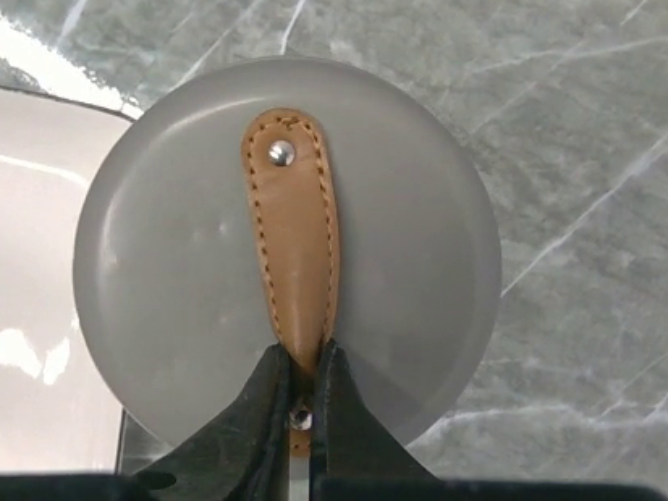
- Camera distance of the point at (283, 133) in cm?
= 14.2
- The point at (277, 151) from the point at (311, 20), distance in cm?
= 20.9
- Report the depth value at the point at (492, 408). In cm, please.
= 35.5
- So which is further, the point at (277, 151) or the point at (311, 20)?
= point at (311, 20)
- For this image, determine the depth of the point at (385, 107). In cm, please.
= 14.7
